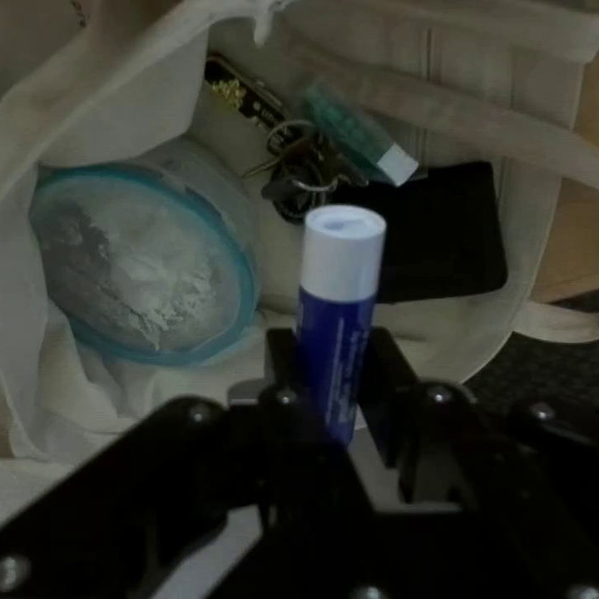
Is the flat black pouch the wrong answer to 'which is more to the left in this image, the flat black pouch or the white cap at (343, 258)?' Yes
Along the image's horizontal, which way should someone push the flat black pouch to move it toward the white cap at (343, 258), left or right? Left
